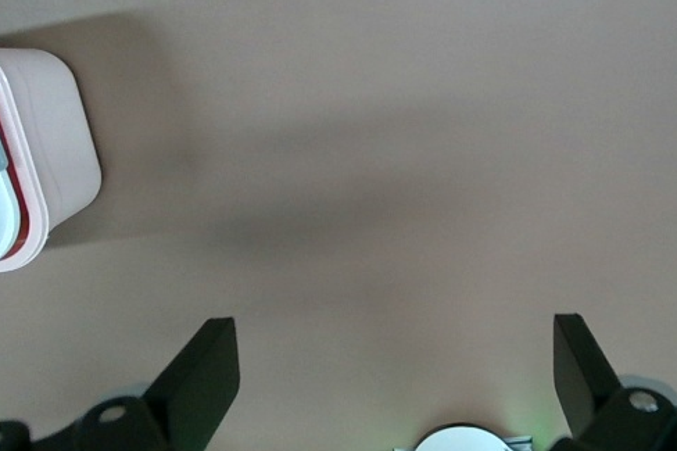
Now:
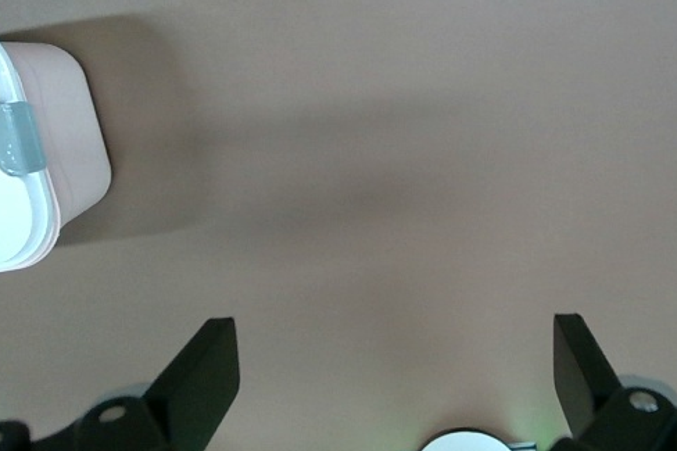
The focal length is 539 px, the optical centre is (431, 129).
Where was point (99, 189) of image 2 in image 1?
[89, 192]
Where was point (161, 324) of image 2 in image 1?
[155, 325]
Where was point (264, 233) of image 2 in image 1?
[255, 233]
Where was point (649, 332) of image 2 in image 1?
[641, 324]
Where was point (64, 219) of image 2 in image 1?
[53, 223]
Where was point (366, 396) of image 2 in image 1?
[361, 394]
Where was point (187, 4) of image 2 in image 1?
[175, 7]
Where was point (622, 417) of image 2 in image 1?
on the gripper
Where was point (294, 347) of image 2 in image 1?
[288, 346]
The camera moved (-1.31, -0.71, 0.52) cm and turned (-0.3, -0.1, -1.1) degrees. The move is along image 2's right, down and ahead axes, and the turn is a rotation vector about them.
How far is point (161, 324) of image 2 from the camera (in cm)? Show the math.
In image 1: (155, 325)
Lens distortion: small
Without the rotation = (155, 325) rotated by (0.3, 0.1, 1.1) degrees = (153, 316)
Disparity in x = 153 − 161 = -8 px, too small to triangulate
Estimated depth ≈ 68.6 cm
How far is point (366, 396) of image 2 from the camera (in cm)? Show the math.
In image 1: (361, 394)
Lens distortion: small
Without the rotation = (361, 394) rotated by (0.3, 0.1, 1.1) degrees = (357, 389)
Disparity in x = 357 − 366 = -9 px, too small to triangulate
Estimated depth ≈ 70.1 cm
